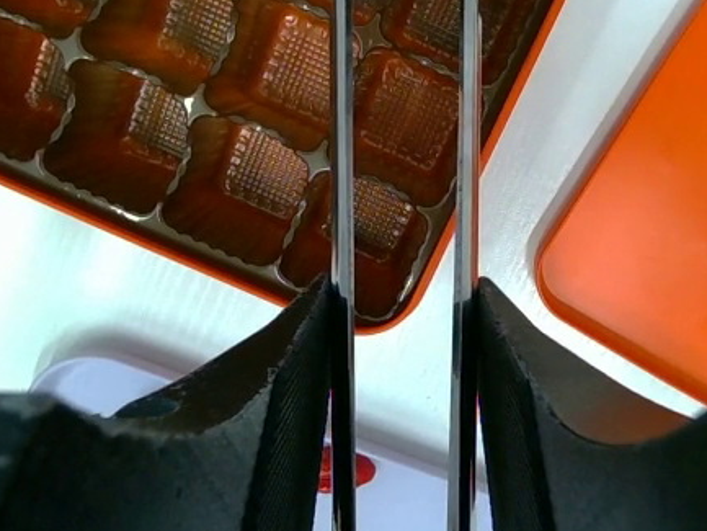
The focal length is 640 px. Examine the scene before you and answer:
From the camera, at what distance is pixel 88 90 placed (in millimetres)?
252

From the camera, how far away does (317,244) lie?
253 mm

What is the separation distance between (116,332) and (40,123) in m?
0.098

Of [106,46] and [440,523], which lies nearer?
[106,46]

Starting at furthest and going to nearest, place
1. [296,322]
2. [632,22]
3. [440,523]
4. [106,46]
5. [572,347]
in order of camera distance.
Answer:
[440,523], [572,347], [106,46], [632,22], [296,322]

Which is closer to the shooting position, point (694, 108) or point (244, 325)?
point (694, 108)

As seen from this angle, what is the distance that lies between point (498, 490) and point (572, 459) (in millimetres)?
52

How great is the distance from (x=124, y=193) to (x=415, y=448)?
164 millimetres

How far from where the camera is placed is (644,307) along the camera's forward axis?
0.258 meters

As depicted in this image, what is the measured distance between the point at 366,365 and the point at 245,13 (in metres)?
0.153

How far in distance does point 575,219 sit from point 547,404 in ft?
0.609

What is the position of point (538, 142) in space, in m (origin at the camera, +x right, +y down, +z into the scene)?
(0.073, -0.049, 0.246)

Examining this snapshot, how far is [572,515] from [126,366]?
0.266 metres

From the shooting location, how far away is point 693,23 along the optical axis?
222 millimetres

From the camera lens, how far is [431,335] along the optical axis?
277mm

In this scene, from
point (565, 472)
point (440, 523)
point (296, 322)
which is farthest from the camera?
point (440, 523)

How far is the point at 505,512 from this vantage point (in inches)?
4.09

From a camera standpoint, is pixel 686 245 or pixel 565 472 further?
pixel 686 245

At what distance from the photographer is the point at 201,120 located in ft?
0.829

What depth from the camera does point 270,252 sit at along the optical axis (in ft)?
0.792

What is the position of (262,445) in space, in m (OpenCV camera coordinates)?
(-0.011, 0.022, 0.081)

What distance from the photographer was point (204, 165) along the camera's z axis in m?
0.256

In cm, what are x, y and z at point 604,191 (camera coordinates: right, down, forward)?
(10.0, -2.9, 24.6)
